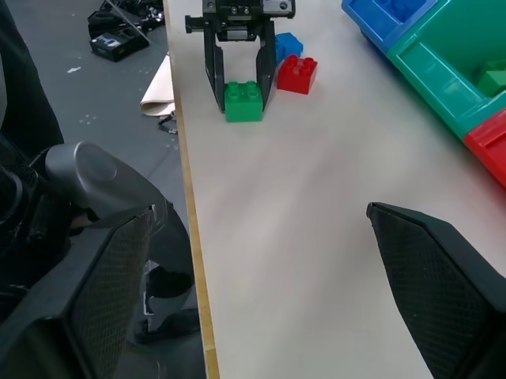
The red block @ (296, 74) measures 0.034 m across.
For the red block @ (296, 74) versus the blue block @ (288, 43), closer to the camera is the red block.
